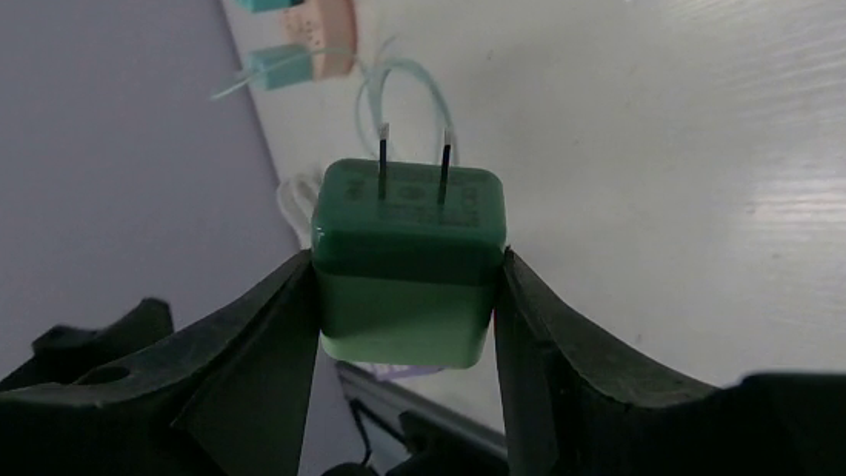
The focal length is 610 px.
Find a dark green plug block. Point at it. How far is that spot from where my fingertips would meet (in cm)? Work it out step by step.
Where the fingertips would meet: pixel (407, 264), depth ~ 14.9 cm
Dark green plug block: pixel (408, 262), depth ~ 12.6 cm
Forward = object depth - fingertip depth = 12.6 - 14.9 = -2.3 cm
Right of the fingertips ~ 0.1 cm
Down from the fingertips ~ -0.3 cm
Total distance = sqrt(forward**2 + right**2 + down**2) = sqrt((-2.3)**2 + 0.1**2 + (-0.3)**2) = 2.3 cm
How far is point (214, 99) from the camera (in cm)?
77.9
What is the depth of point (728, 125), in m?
0.245
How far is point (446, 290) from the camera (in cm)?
13.0
